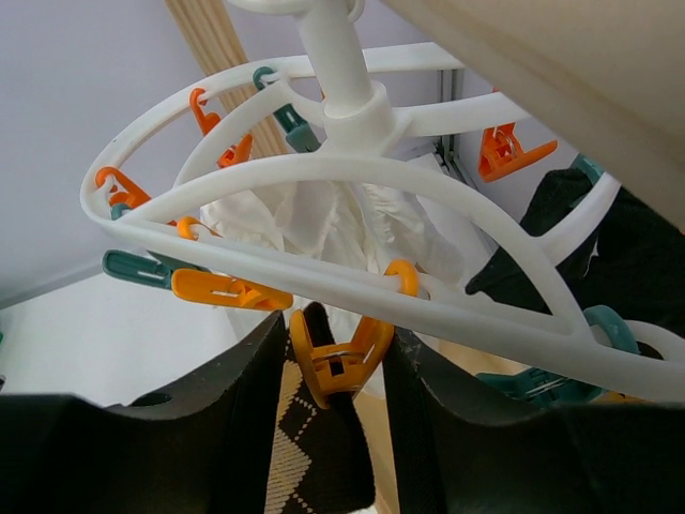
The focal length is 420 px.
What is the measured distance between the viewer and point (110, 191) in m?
0.193

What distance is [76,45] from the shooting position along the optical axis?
0.475 m

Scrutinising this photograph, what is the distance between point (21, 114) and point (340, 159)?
0.583 meters

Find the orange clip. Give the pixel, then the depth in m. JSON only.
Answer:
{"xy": [340, 359], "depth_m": 0.129}

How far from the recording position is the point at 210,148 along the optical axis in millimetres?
181

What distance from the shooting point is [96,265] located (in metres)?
0.781

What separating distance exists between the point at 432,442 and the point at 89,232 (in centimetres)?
79.4

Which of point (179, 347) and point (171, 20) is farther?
point (179, 347)

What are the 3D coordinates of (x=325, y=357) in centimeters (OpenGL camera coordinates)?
(-0.5, -2.9, -12.8)

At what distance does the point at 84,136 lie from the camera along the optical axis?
0.569m

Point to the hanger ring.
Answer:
(353, 171)

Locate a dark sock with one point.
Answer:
(632, 257)

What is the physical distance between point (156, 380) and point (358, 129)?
63.5cm

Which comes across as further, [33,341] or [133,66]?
[33,341]

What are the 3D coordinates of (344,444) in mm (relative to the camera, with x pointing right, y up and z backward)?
(1, -58, -133)

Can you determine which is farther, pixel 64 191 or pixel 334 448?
pixel 64 191

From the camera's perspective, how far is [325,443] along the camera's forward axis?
5.29 inches

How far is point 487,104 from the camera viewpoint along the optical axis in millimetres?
145

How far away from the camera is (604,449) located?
0.032 m

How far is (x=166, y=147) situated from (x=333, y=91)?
0.570m
